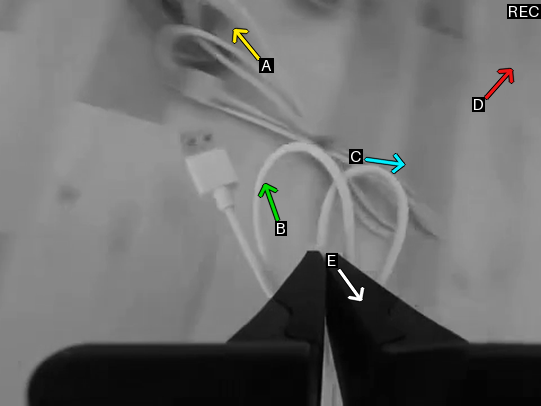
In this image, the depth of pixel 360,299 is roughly 7.3 cm.
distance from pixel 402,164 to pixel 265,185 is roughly 8.3 cm
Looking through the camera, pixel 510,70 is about 23.9 cm away.
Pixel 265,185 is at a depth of 20.2 cm.
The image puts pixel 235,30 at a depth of 21.2 cm.
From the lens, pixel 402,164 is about 21.5 cm away.
